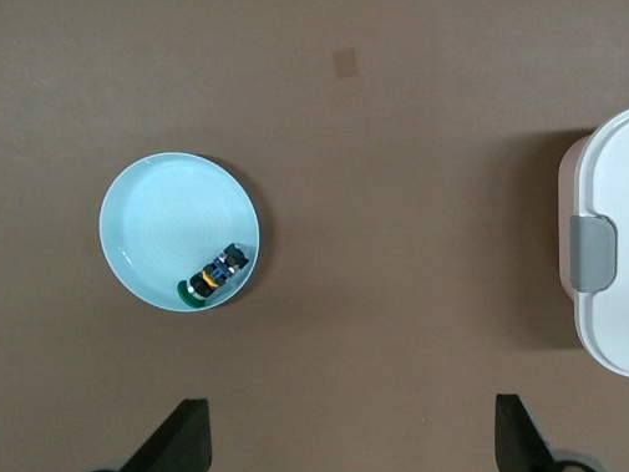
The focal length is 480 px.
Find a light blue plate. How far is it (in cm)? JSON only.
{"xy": [176, 209], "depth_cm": 55.7}
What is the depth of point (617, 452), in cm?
59.5
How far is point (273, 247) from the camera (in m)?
0.564
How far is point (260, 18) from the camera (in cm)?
52.2
